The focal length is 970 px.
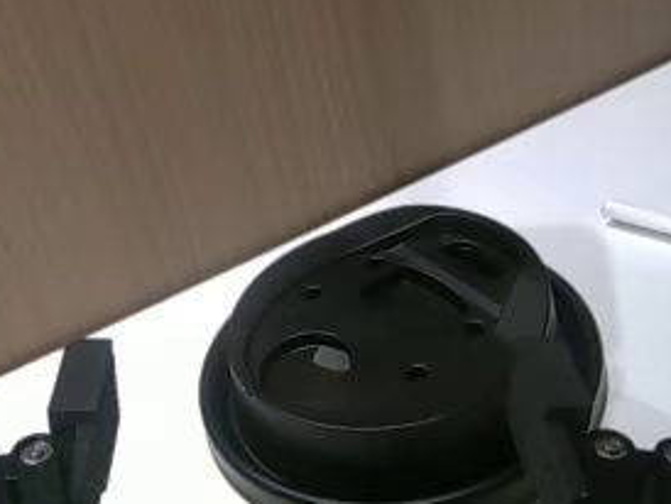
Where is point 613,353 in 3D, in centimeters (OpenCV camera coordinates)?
(9.9, 3.6, 35.5)

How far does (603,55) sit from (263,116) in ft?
0.58

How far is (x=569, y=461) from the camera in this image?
144mm

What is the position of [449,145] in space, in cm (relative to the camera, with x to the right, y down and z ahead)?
(5.2, -4.9, 44.6)

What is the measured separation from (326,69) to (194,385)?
138mm

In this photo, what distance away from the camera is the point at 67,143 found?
358 mm

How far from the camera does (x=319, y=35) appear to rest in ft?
1.27

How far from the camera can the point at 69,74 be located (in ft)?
1.14

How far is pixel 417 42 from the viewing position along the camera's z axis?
41.0 centimetres

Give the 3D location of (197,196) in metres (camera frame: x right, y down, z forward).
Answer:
(-0.057, -0.023, 0.396)

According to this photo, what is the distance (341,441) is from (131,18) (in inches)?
8.53

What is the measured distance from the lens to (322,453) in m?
0.18

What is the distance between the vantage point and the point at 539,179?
0.44 m

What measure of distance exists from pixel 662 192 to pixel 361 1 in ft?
0.50

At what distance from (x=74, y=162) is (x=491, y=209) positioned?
0.598ft

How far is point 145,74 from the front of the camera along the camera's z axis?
1.180 feet

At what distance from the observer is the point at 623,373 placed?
0.35 m
